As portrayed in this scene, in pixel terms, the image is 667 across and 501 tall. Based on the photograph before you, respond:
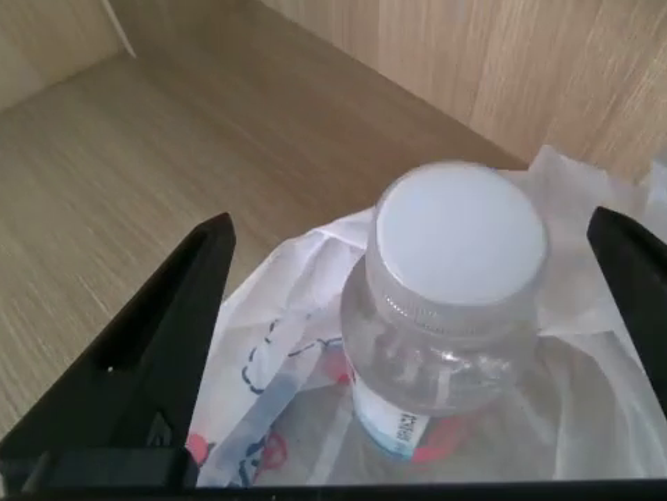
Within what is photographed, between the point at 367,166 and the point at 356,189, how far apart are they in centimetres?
2.5

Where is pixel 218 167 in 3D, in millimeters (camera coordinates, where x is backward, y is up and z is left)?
(-366, 65, 89)

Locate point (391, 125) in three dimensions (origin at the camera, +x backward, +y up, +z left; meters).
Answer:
(-0.372, 0.103, -0.048)

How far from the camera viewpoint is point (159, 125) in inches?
15.58

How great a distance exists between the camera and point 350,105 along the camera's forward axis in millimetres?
389

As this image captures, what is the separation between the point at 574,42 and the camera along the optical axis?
0.798 feet

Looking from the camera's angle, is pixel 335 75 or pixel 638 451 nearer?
pixel 638 451

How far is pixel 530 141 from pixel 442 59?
88mm

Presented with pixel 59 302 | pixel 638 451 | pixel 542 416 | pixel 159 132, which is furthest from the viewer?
pixel 159 132

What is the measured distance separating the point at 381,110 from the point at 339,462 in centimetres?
27.1

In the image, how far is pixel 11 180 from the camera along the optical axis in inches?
14.69

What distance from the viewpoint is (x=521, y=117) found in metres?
0.304

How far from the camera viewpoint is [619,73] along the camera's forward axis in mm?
234

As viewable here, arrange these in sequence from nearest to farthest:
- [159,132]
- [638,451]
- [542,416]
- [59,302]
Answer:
[638,451]
[542,416]
[59,302]
[159,132]

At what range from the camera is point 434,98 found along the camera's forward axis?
1.188ft

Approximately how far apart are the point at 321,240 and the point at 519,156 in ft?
0.680

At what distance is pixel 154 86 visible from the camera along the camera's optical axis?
1.390 feet

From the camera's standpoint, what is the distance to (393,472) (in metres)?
0.239

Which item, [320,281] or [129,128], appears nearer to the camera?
[320,281]

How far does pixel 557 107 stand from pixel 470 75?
2.71 inches

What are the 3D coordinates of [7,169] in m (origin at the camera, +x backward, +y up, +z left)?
(-0.380, 0.064, 0.255)

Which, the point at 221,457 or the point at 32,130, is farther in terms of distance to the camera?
the point at 32,130

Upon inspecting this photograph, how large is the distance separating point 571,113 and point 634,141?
1.59 inches
